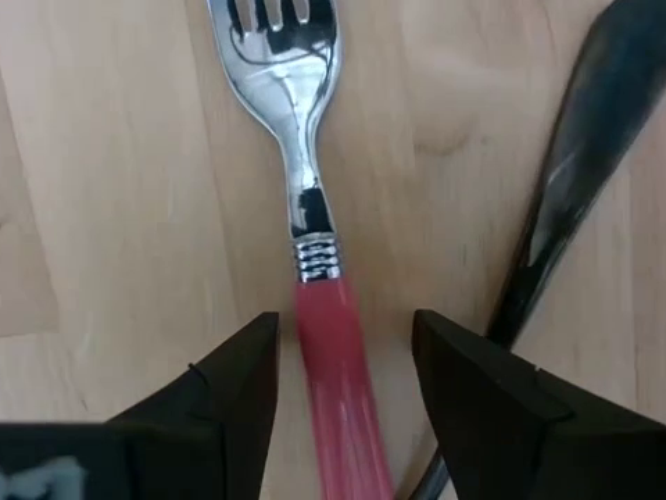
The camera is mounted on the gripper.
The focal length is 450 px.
**Always grabbing the leftmost remaining item in view, which of the red handle at (335, 389) or the dark utensil at (591, 153) gets picked second?**
the dark utensil

**From the camera's view, which way should the fork at (308, 165) not be slid if it is meant to get closer to the dark utensil at (591, 153) sideways: right or left?**
left

**In a coordinate system for this image where y increases upward, would the fork at (308, 165) get a lower y value than the red handle at (335, 389)?**
no

